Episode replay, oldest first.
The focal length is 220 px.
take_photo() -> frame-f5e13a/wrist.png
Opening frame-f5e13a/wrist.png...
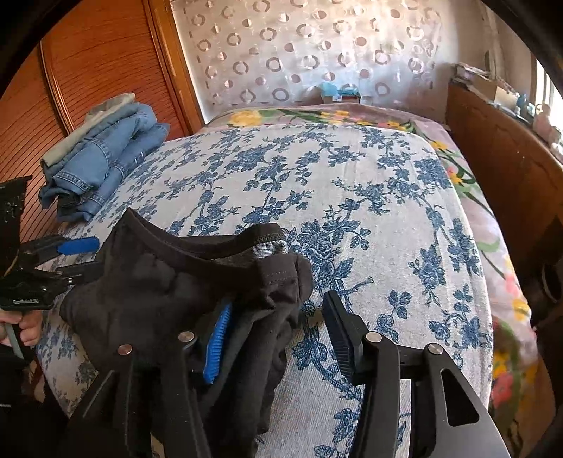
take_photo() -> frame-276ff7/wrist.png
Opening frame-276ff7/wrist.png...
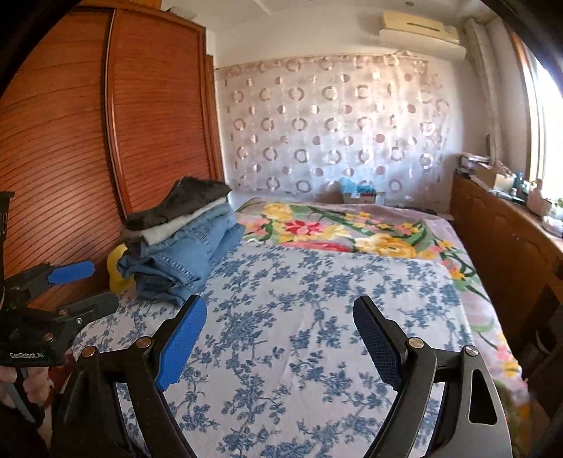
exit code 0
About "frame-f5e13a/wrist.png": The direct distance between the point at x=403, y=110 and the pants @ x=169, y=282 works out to 2.07 meters.
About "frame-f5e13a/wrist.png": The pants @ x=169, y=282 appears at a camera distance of 0.14 meters.
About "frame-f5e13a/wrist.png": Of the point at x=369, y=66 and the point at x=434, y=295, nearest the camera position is the point at x=434, y=295.
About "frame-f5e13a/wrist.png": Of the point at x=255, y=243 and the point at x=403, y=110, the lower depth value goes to the point at x=255, y=243.
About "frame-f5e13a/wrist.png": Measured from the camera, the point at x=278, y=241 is 0.12 meters away.
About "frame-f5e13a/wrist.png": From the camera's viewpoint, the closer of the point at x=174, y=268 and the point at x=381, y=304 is the point at x=381, y=304.
